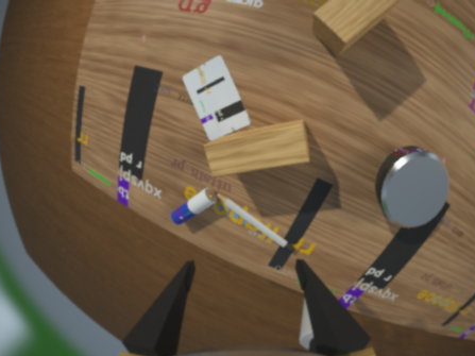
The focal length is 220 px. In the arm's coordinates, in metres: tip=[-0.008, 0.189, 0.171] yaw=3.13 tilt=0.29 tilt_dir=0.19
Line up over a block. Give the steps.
Block: at (258, 149)
Where the gripper would land: (271, 199)
Gap right in the picture ≈ -0.005 m
Gap up in the picture ≈ 0.071 m
Picture right, in the arm's axes = (cos(yaw), sin(yaw)) = (cos(3.13), sin(3.13)) = (-1.000, 0.012)
Picture up, in the arm's axes = (-sin(yaw), cos(yaw)) = (-0.012, -1.000)
Move = gap right × picture right + gap up × picture up = -0.005 × (-1.000, 0.012) + 0.071 × (-0.012, -1.000) = (0.004, -0.071) m
Goal = tip + move = (-0.008, 0.189) + (0.004, -0.071) = (-0.004, 0.118) m
Distance to move = √(0.004² + (-0.071)²) = 0.071 m
Lined up already (within 0.02 m)? 0.071 ≥ 0.02, so no
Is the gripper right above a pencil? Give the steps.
Pencil: at (256, 223)
Where the gripper would land: (271, 199)
Gap right in the picture ≈ -0.016 m
Gap up in the picture ≈ -0.031 m
Picture right, in the arm's axes = (cos(yaw), sin(yaw)) = (cos(3.13), sin(3.13)) = (-1.000, 0.012)
Picture up, in the arm's axes = (-sin(yaw), cos(yaw)) = (-0.012, -1.000)
Move = gap right × picture right + gap up × picture up = -0.016 × (-1.000, 0.012) + (-0.031) × (-0.012, -1.000) = (0.016, 0.031) m
Goal = tip + move = (-0.008, 0.189) + (0.016, 0.031) = (0.008, 0.220) m
Distance to move = √(0.016² + 0.031²) = 0.035 m
Lined up (within 0.02 m)? 0.035 ≥ 0.02, so no
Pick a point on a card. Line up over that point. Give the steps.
Card: at (216, 99)
Where the gripper would land: (271, 199)
Gap right in the picture ≈ -0.064 m
Gap up in the picture ≈ 0.115 m
Picture right, in the arm's axes = (cos(yaw), sin(yaw)) = (cos(3.13), sin(3.13)) = (-1.000, 0.012)
Picture up, in the arm's axes = (-sin(yaw), cos(yaw)) = (-0.012, -1.000)
Move = gap right × picture right + gap up × picture up = -0.064 × (-1.000, 0.012) + 0.115 × (-0.012, -1.000) = (0.063, -0.116) m
Goal = tip + move = (-0.008, 0.189) + (0.063, -0.116) = (0.055, 0.073) m
Distance to move = √(0.063² + (-0.116)²) = 0.132 m
Lined up already (within 0.02 m)? 0.132 ≥ 0.02, so no
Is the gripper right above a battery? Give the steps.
Battery: at (193, 206)
Where the gripper would land: (271, 199)
Gap right in the picture ≈ -0.093 m
Gap up in the picture ≈ -0.012 m
Picture right, in the arm's axes = (cos(yaw), sin(yaw)) = (cos(3.13), sin(3.13)) = (-1.000, 0.012)
Picture up, in the arm's axes = (-sin(yaw), cos(yaw)) = (-0.012, -1.000)
Move = gap right × picture right + gap up × picture up = -0.093 × (-1.000, 0.012) + (-0.012) × (-0.012, -1.000) = (0.093, 0.011) m
Goal = tip + move = (-0.008, 0.189) + (0.093, 0.011) = (0.085, 0.200) m
Distance to move = √(0.093² + 0.011²) = 0.094 m
Lined up (within 0.02 m)? 0.094 ≥ 0.02, so no
